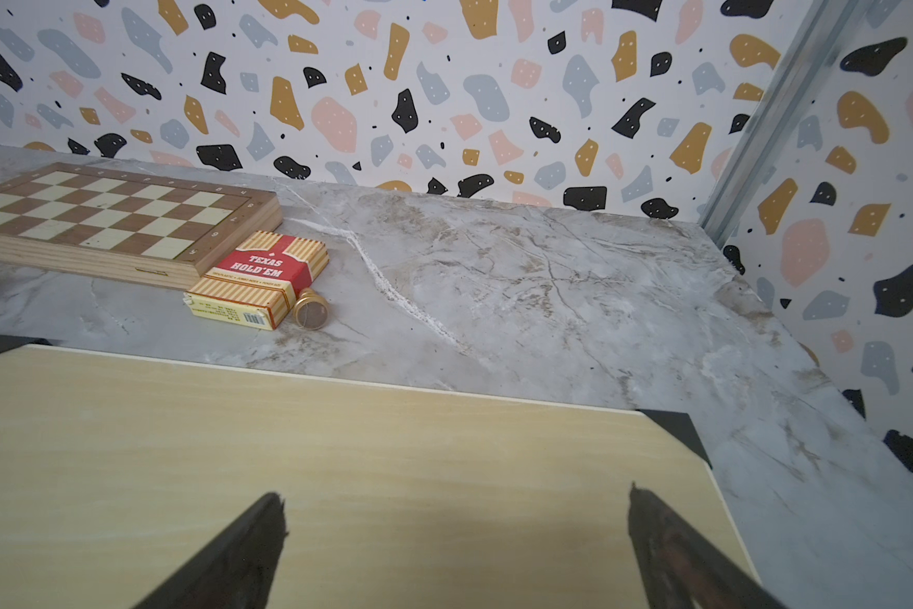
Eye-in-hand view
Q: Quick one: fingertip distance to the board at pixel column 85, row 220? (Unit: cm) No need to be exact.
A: 39 cm
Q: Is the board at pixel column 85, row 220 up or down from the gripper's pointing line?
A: up
